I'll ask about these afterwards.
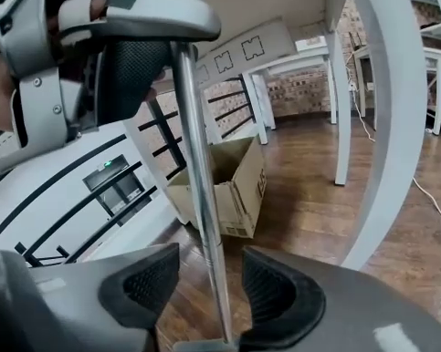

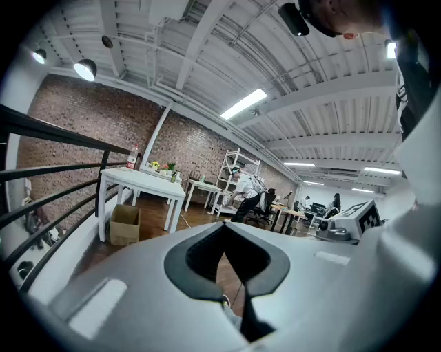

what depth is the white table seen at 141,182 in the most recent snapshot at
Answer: 779 millimeters
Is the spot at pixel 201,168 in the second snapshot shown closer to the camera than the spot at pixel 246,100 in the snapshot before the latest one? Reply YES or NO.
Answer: NO
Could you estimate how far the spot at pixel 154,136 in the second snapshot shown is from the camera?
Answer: 2135 millimeters
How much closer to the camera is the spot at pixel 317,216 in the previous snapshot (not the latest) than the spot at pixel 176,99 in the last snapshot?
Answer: 1608 millimeters
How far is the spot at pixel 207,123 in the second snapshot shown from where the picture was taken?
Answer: 2922 millimeters
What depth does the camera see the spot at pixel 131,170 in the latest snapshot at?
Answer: 914 millimeters
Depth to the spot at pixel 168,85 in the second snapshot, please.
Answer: 1939 millimeters
